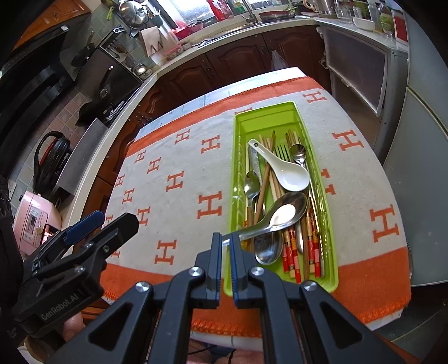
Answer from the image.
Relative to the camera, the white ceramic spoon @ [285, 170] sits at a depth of 23.5 centimeters.
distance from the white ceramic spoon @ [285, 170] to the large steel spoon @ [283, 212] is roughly 6.4 centimeters
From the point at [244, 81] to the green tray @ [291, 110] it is 29.6 centimeters.
